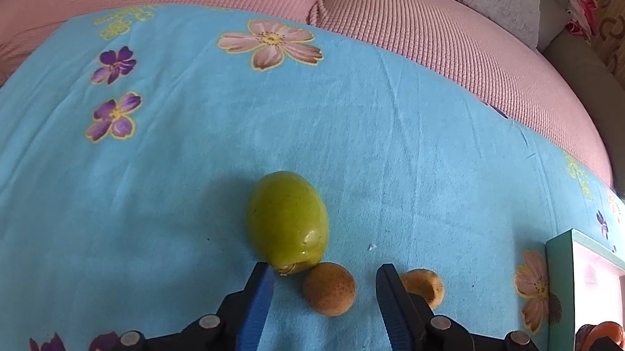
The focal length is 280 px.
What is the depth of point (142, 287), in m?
0.108
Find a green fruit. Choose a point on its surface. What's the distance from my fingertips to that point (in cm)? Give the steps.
Where the fingertips would meet: pixel (321, 268), depth ≈ 13.1 cm
Green fruit: pixel (288, 221), depth ≈ 11.9 cm
Forward = object depth − fingertip depth = 11.9 − 13.1 = -1.2 cm
Right of the fingertips ≈ -1.4 cm
Down from the fingertips ≈ -2.4 cm
Distance = √(forward² + right² + down²) = √((-1.2)² + (-1.4)² + (-2.4)²) = 3.0 cm
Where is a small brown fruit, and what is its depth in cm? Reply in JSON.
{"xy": [328, 289], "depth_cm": 12.0}
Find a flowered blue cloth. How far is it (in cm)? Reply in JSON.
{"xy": [107, 175], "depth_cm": 12.5}
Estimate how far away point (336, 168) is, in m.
0.168
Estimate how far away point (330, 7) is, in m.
0.338
